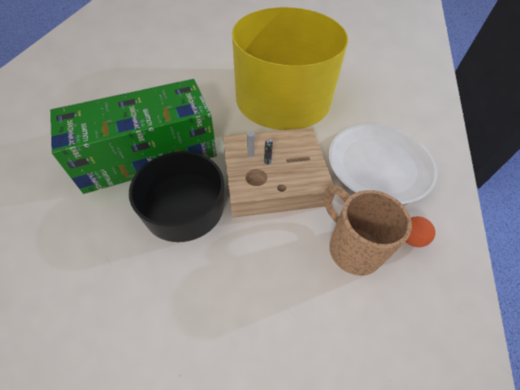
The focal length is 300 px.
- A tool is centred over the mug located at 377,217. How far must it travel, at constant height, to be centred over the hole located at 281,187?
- 4.8 inches
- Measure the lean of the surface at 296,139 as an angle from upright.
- 90 deg
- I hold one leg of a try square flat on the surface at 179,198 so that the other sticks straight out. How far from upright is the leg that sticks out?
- 0 deg
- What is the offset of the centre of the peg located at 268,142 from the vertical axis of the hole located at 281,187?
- 2.0 inches
